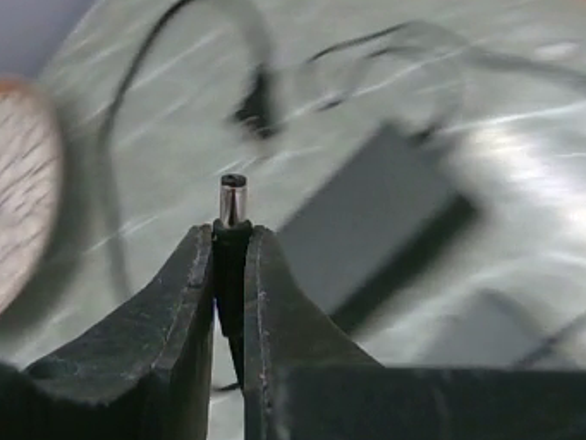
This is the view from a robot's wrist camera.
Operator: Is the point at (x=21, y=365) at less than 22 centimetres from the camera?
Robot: No
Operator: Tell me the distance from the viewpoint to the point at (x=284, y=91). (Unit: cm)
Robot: Around 42.3 centimetres.
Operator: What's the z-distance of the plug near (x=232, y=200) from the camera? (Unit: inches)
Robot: About 5.1 inches.
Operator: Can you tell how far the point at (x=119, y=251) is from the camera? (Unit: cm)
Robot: Looks like 46.8 centimetres.
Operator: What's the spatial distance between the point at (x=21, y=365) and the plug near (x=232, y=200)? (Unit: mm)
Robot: About 428 millimetres.
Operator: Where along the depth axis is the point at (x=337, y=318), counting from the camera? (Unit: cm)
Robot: Close to 34.6 centimetres.
